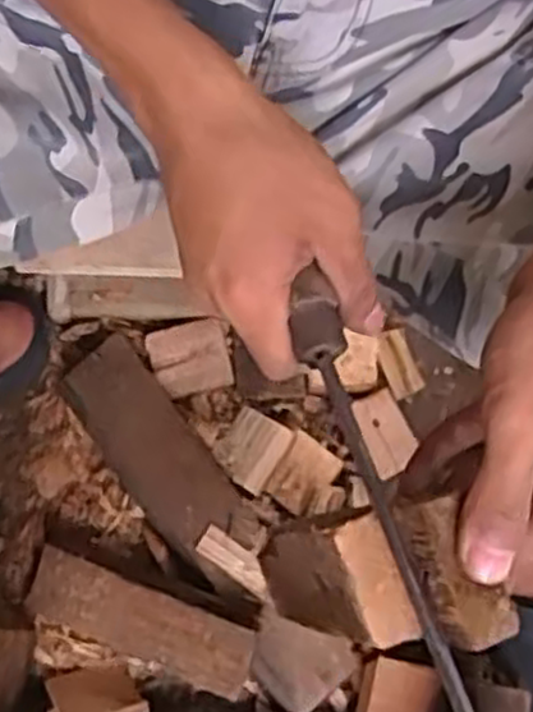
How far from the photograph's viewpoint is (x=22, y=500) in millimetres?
762

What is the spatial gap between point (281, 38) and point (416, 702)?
1.730 feet

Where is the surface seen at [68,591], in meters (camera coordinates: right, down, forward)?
(-0.154, 0.182, 0.710)

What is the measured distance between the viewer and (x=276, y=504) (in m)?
0.774

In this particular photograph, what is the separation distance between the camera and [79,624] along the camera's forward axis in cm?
71.0

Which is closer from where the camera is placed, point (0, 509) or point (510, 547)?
point (510, 547)

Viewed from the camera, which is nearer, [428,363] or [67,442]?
[67,442]

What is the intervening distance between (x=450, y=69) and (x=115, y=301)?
39.0 centimetres

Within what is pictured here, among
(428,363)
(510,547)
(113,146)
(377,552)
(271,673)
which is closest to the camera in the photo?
(510,547)

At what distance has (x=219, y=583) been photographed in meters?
0.717

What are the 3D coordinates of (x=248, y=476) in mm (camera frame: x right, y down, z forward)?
(-16, 98, 762)

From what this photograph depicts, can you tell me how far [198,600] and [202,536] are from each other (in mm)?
49

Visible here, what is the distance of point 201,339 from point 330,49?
403mm

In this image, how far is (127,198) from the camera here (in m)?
0.498

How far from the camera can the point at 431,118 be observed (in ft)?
1.463

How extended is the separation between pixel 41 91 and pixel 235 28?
0.097 m

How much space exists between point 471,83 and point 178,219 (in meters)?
0.166

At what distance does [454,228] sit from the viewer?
458 mm

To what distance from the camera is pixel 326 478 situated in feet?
2.589

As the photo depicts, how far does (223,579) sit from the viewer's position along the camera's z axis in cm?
71.9

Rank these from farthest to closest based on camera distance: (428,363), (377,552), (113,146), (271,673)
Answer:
(428,363), (271,673), (113,146), (377,552)

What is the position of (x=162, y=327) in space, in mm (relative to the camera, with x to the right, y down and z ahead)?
(-90, -25, 787)

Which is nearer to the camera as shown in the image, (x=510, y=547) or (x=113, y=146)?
(x=510, y=547)
